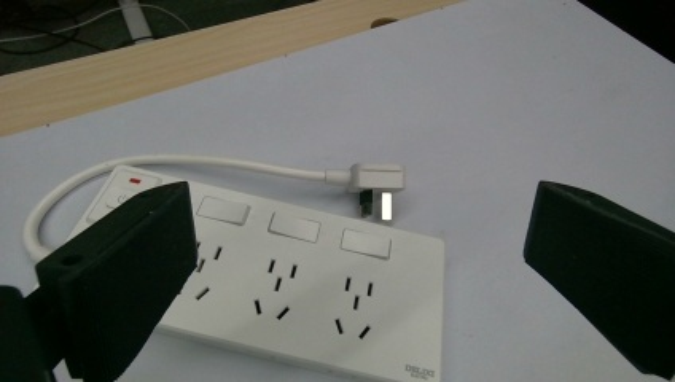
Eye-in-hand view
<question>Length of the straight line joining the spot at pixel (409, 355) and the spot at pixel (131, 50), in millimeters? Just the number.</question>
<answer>371</answer>
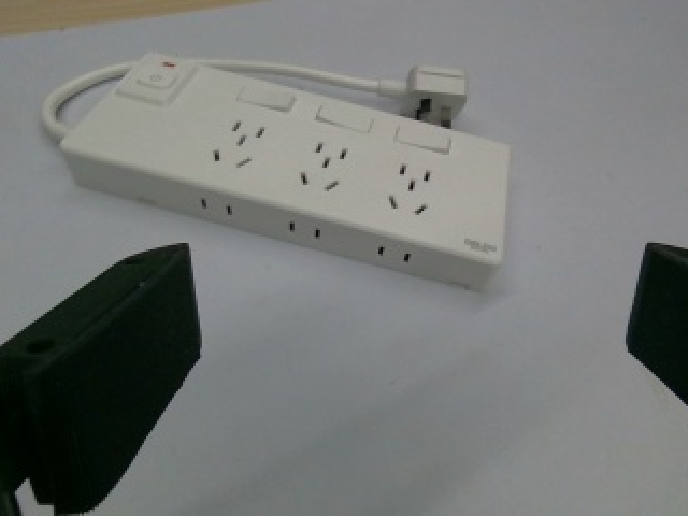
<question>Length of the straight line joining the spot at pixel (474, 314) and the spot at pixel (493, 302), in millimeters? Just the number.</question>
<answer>13</answer>
